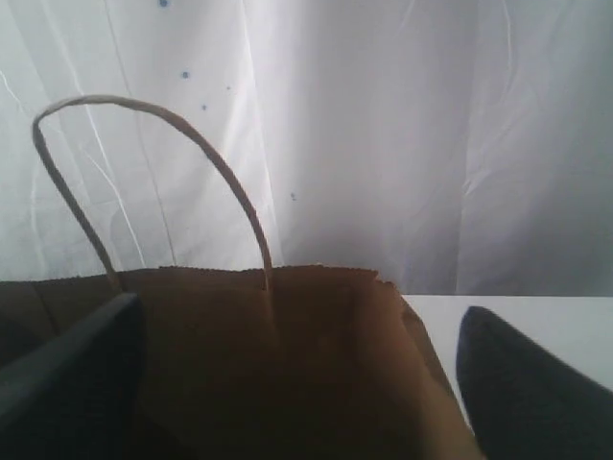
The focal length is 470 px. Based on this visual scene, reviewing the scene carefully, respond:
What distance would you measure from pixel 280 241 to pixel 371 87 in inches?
9.29

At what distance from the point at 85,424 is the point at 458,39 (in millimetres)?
467

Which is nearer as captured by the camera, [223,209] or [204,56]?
[204,56]

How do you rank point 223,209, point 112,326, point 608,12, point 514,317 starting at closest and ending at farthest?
point 112,326
point 608,12
point 514,317
point 223,209

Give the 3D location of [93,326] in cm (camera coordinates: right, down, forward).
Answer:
(-4.5, 2.0, 10.1)

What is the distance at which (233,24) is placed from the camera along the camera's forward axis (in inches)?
18.31

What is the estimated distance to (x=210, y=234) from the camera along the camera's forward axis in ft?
2.23

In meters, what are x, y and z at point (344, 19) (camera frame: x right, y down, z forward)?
(0.037, -0.203, 0.451)

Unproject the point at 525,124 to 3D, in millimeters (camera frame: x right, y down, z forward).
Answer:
(233, -113, 505)

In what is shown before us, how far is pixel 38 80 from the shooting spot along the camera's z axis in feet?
1.79

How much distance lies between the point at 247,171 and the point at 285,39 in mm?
169

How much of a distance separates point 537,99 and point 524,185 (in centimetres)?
10.5

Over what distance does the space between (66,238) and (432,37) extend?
57.7cm

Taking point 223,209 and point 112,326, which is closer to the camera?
point 112,326

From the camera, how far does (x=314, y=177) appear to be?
56.1cm

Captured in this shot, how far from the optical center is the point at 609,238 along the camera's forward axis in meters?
0.59

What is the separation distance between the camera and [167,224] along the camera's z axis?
67.8 centimetres

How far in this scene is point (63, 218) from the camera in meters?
0.68

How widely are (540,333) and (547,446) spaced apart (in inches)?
18.90

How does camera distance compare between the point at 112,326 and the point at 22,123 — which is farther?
the point at 22,123

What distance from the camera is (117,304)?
0.353 feet

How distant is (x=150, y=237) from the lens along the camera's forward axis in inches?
27.36

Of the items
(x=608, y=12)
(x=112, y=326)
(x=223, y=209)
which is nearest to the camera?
(x=112, y=326)
